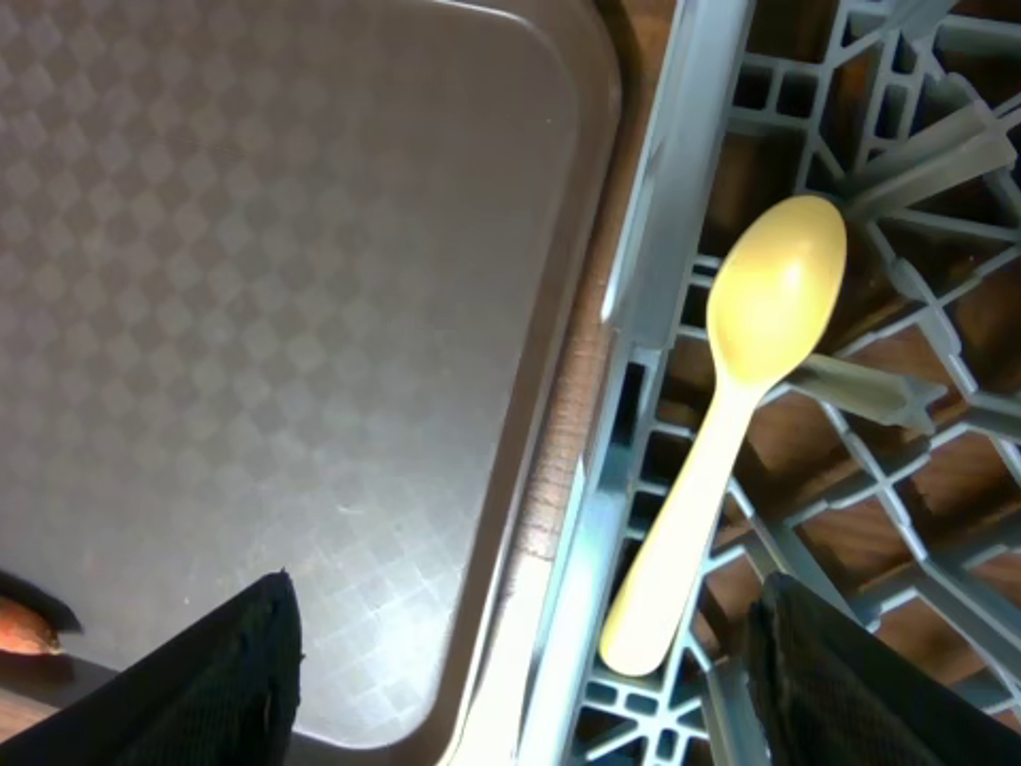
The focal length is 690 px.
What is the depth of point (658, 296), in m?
0.133
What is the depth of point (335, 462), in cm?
25.0
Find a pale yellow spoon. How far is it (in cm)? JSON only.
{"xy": [775, 288], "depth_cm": 18.3}
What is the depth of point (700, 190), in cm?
13.1
